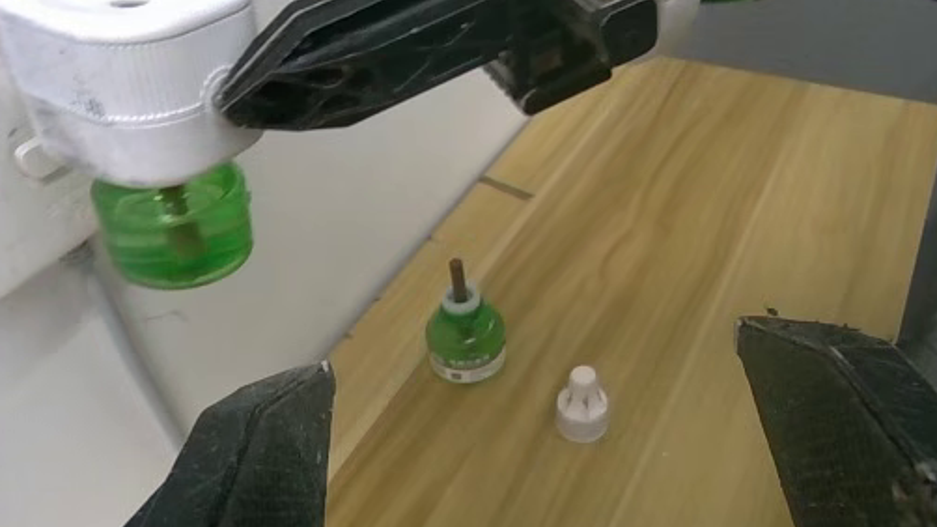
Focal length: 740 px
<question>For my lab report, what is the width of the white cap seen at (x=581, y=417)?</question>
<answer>2.4 cm</answer>
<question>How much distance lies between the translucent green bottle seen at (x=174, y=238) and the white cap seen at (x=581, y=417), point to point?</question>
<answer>23.2 cm</answer>
